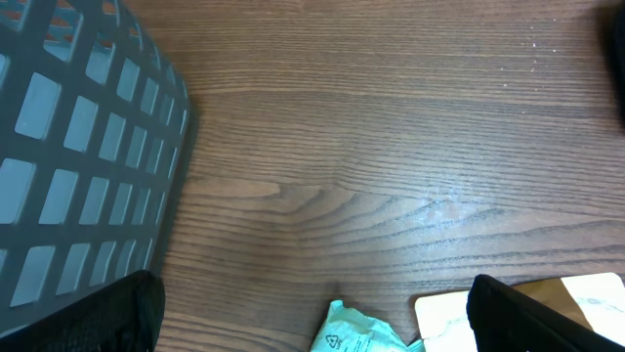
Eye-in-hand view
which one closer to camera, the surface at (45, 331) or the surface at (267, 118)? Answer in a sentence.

It's the surface at (45, 331).

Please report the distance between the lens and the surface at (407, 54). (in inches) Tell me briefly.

Depth: 11.4 inches.

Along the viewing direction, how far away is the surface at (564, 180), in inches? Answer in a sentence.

That's 10.0 inches.

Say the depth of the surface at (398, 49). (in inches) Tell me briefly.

11.5 inches from the camera.

